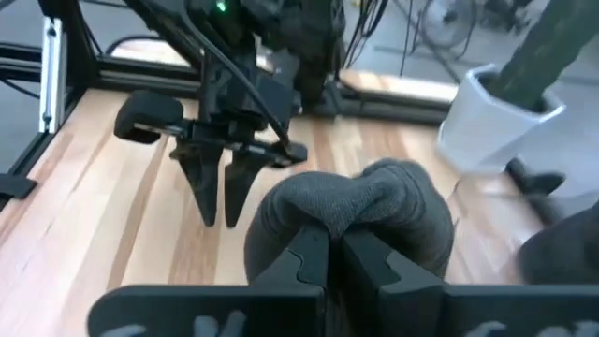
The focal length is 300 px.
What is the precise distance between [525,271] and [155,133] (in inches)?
18.95

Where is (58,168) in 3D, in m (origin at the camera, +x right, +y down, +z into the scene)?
(-0.303, -0.001, 0.376)

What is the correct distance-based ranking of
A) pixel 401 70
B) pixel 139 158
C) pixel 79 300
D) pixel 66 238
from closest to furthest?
pixel 79 300 < pixel 66 238 < pixel 139 158 < pixel 401 70

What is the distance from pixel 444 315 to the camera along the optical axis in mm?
39

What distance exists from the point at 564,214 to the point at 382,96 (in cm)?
36.3

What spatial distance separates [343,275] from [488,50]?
4.024 metres

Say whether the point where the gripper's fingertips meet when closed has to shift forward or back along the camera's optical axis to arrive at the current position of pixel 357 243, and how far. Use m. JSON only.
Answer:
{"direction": "back", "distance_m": 0.030}

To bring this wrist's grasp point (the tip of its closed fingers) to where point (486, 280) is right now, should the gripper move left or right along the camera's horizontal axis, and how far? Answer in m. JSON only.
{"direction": "right", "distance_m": 0.228}

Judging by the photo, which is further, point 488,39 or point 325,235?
point 488,39

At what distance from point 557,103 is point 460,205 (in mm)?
210

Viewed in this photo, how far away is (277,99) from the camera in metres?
0.265

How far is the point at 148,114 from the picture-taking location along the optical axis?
23.2 cm

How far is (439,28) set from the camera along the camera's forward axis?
124.32 inches

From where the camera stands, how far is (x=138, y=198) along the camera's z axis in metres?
0.372

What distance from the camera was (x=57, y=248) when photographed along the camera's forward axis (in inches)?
12.32

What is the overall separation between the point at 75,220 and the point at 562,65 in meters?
0.642

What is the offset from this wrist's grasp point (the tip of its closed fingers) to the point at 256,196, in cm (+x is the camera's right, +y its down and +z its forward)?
(-7.0, 1.7, 30.2)

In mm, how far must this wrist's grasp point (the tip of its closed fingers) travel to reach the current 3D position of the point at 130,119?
196

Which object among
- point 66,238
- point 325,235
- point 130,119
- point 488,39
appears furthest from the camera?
point 488,39

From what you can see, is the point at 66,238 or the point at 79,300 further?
the point at 66,238

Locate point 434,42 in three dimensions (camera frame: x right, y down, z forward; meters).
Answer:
(1.413, -1.342, 3.180)

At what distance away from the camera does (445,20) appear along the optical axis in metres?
3.144

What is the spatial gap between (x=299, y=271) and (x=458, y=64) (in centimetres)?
343.5

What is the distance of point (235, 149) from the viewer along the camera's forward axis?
0.298 meters

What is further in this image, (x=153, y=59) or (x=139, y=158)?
(x=153, y=59)

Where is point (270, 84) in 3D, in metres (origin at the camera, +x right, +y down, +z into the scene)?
(-0.025, -0.072, 0.257)

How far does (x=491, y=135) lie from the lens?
460 mm
